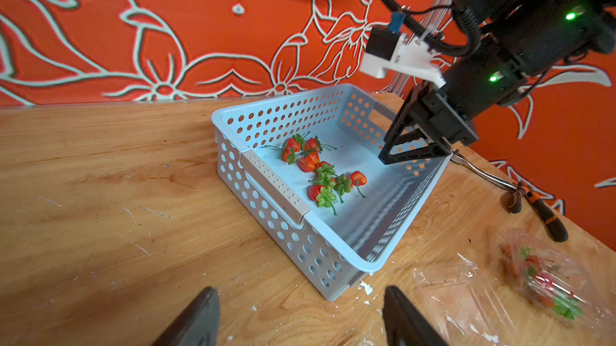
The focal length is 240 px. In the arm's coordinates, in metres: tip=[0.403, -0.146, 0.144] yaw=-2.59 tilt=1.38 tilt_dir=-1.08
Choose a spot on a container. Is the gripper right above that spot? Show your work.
Container: at (340, 247)
Where the gripper would land: below the picture
Offset right in the picture ≈ 0.044 m
Offset up in the picture ≈ 0.059 m
Picture right, in the arm's axes = (cos(yaw), sin(yaw)) = (cos(-2.59), sin(-2.59)) = (-0.852, -0.524)
Picture up, in the arm's axes = (-sin(yaw), cos(yaw)) = (0.524, -0.852)
Move = offset right · picture right + offset up · picture up = 0.044 · (-0.852, -0.524) + 0.059 · (0.524, -0.852) = (-0.007, -0.073) m
New position = tip + move = (0.403, -0.146) + (-0.007, -0.073) = (0.396, -0.219) m
Distance to move = √((-0.007)² + (-0.073)²) = 0.073 m
Lined up (within 0.02 m)? 0.073 ≥ 0.02, so no
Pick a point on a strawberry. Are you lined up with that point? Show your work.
Strawberry: at (359, 180)
Where the gripper would land: below the picture
Offset right in the picture ≈ 0.123 m
Offset up in the picture ≈ 0.221 m
Picture right, in the arm's axes = (cos(yaw), sin(yaw)) = (cos(-2.59), sin(-2.59)) = (-0.852, -0.524)
Picture up, in the arm's axes = (-sin(yaw), cos(yaw)) = (0.524, -0.852)
Move = offset right · picture right + offset up · picture up = 0.123 · (-0.852, -0.524) + 0.221 · (0.524, -0.852) = (0.011, -0.253) m
New position = tip + move = (0.403, -0.146) + (0.011, -0.253) = (0.414, -0.399) m
Distance to move = √(0.011² + (-0.253)²) = 0.253 m
Lined up (within 0.02 m)? 0.253 ≥ 0.02, so no
